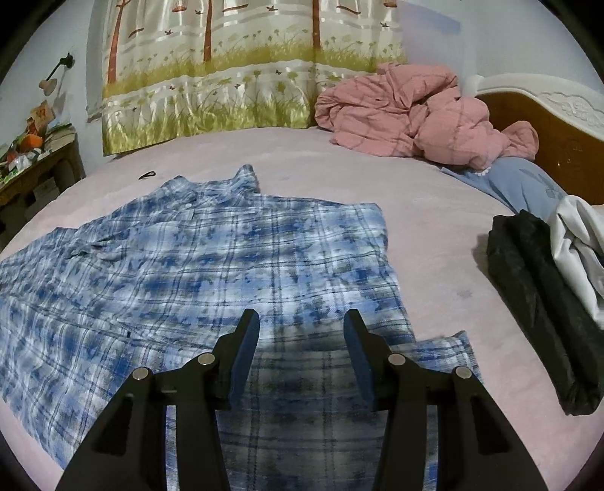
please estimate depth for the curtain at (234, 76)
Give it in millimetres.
793 millimetres.

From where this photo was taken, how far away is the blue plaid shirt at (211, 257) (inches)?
10.4 inches.

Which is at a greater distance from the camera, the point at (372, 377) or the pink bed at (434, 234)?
The pink bed at (434, 234).

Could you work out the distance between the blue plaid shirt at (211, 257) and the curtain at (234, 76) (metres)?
0.987 metres.

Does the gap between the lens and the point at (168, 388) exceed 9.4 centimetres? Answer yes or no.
No.

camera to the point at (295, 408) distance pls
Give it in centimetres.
11.2 centimetres.

